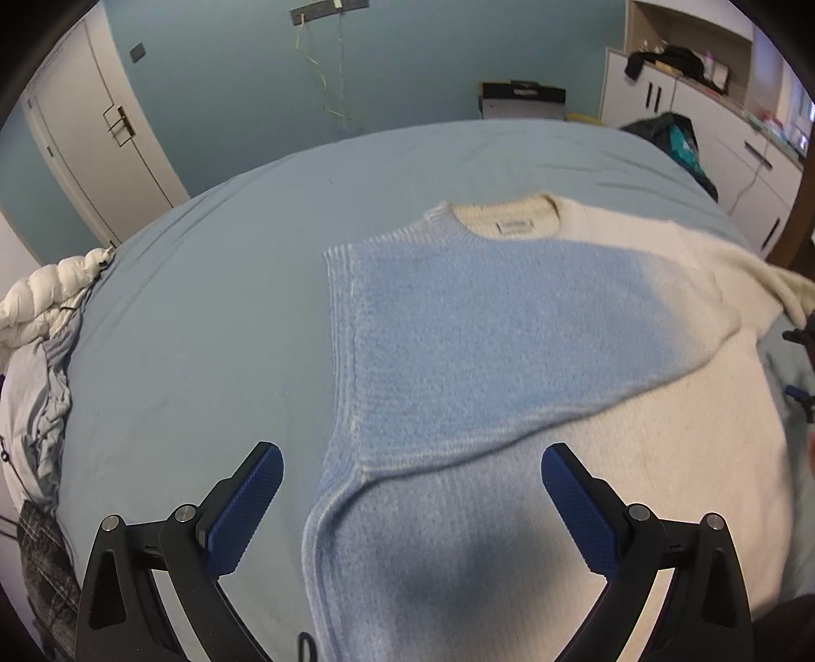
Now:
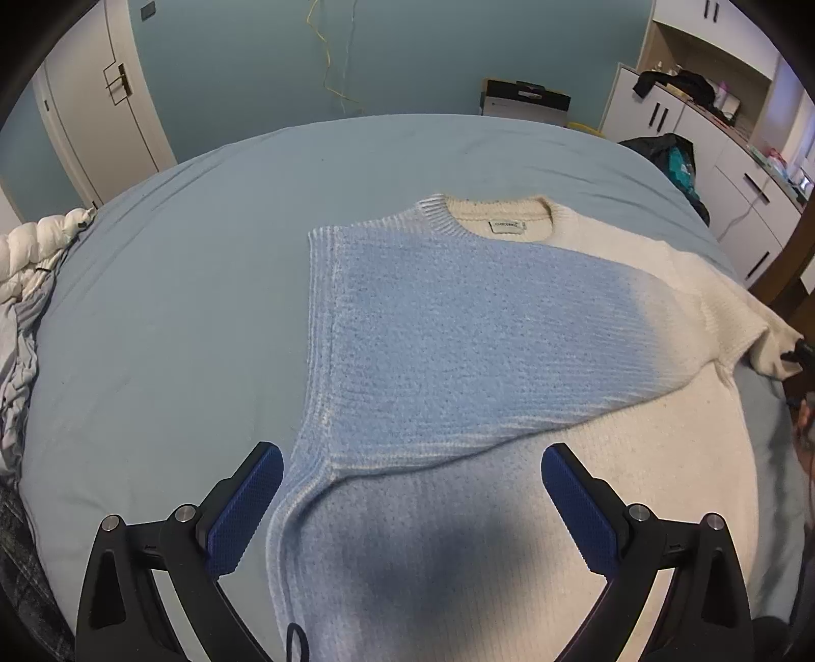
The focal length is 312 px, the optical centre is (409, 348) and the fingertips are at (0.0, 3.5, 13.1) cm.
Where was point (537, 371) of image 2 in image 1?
[555, 363]
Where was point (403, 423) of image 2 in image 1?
[428, 424]
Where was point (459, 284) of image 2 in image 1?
[472, 288]
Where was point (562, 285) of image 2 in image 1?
[573, 277]
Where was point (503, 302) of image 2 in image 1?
[516, 299]
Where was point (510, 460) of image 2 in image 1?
[535, 451]
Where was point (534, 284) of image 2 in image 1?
[545, 279]
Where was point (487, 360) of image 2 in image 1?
[505, 357]
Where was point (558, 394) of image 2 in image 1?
[577, 384]
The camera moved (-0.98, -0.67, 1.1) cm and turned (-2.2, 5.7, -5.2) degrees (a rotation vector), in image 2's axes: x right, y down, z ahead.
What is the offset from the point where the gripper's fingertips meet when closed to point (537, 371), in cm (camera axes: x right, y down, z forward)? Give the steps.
In image 1: (555, 363)
Lens distortion: too large to triangulate
Estimated depth ≈ 24.4 cm
Right of the camera ≈ 10.6 cm
Down from the camera ≈ 1.9 cm
Offset = (right, down, depth) - fingertips = (10.6, 1.9, 24.4) - (0.0, 3.5, 13.1) = (10.6, -1.6, 11.3) cm
Between the fingers? no
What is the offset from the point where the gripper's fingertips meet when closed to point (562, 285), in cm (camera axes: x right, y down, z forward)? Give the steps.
In image 1: (573, 277)
Lens distortion: too large to triangulate
Estimated depth ≈ 29.1 cm
Right of the camera ≈ 15.8 cm
Down from the camera ≈ -6.5 cm
Offset = (right, down, depth) - fingertips = (15.8, -6.5, 29.1) - (0.0, 3.5, 13.1) = (15.8, -10.0, 16.0) cm
Between the fingers? no
